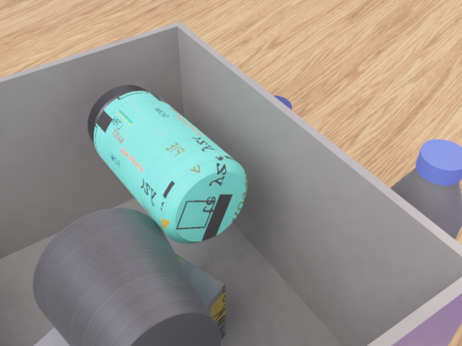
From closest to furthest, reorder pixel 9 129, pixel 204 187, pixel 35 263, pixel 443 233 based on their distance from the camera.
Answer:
pixel 443 233 < pixel 204 187 < pixel 9 129 < pixel 35 263

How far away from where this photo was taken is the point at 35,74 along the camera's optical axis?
377mm

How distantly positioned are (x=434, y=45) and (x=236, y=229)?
0.44 meters

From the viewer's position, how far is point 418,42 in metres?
0.74

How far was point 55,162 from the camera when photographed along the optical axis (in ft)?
1.42

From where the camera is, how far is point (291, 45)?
0.73 meters

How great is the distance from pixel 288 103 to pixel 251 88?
0.222ft

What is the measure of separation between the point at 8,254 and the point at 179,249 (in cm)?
15.2

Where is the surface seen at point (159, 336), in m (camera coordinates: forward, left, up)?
(0.243, 0.034, -0.076)

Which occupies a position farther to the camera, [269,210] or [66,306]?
[269,210]

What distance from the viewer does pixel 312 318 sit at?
1.372 feet

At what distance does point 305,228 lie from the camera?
0.38 meters

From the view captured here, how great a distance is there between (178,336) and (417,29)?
662mm

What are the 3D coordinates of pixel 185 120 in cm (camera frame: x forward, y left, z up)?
(35.5, 3.1, 3.6)

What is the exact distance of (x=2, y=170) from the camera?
40.8 centimetres

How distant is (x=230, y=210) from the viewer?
333 millimetres

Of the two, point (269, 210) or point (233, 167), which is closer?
point (233, 167)

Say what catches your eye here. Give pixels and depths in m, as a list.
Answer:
- jar (167, 163): 0.311 m
